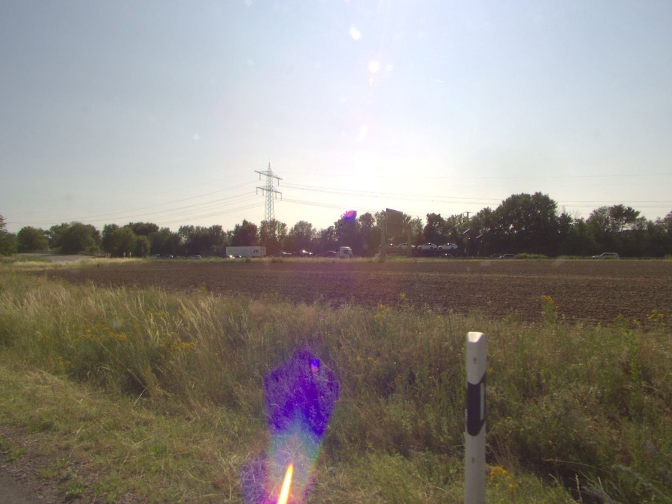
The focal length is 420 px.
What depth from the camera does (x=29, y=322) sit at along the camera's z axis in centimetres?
773

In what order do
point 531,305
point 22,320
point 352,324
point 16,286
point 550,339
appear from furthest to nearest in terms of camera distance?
1. point 16,286
2. point 531,305
3. point 22,320
4. point 352,324
5. point 550,339

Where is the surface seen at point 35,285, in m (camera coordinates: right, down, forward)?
(-9.04, 0.97, 12.51)

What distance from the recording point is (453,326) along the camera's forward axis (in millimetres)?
5567

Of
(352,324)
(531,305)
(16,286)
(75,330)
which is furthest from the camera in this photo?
(16,286)

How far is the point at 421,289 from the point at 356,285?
2885 millimetres

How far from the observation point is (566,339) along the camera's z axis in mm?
5071

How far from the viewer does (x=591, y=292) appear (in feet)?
42.0

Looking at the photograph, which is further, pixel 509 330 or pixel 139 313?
pixel 139 313

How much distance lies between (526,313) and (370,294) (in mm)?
4660

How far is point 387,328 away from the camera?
5561 millimetres

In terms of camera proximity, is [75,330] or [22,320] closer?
[75,330]

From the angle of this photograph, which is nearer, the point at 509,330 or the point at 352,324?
the point at 509,330

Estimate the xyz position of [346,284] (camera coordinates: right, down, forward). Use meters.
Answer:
(0.41, 1.27, 16.96)

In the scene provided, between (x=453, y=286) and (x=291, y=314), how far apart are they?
9077 mm

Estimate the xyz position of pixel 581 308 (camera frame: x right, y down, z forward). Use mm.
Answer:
(5544, 1239, 9613)

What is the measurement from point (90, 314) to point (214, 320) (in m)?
3.52

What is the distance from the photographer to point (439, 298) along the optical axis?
1198cm

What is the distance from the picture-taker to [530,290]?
13580mm

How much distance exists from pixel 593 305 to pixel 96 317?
10.9 metres

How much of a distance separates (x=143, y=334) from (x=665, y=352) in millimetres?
7011

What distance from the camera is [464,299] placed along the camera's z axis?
1167 cm

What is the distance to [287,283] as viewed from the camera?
17.7 m
